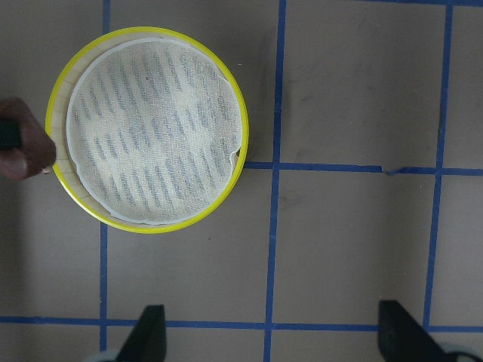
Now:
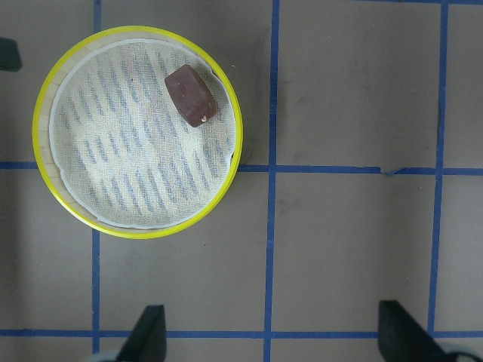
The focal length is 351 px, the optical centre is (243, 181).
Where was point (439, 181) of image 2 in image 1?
[439, 181]
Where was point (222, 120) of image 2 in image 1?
[228, 119]
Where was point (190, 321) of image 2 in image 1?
[194, 312]
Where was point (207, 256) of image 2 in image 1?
[211, 249]
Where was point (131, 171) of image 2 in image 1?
[140, 167]
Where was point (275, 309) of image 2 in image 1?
[277, 302]
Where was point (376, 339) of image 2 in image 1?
[373, 332]
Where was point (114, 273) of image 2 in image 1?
[121, 264]
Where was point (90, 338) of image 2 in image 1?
[98, 326]
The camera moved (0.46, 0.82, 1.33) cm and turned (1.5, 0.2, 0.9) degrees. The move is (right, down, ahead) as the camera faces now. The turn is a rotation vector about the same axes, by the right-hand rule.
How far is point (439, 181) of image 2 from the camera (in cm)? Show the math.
Match in image 1: (439, 181)
Lens distortion: small
With the camera's turn undone = (439, 181) rotated by (-1.5, -0.2, -0.9) degrees = (437, 187)
Shift in y = 187 - 181 = 6 px, too small to triangulate
Depth by eye ≈ 49.4 cm
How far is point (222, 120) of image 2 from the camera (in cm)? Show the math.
Match in image 1: (228, 119)
Lens distortion: small
With the camera's turn undone = (228, 119) rotated by (-1.5, -0.2, -0.9) degrees = (226, 129)
Shift in y = 129 - 120 = 9 px, too small to triangulate
Depth by eye ≈ 39.2 cm
